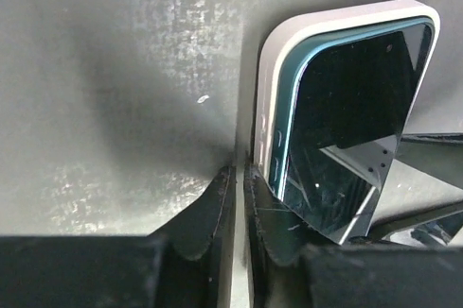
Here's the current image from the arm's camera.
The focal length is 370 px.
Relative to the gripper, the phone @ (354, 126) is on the right.
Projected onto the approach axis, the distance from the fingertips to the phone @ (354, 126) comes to 0.01 m.
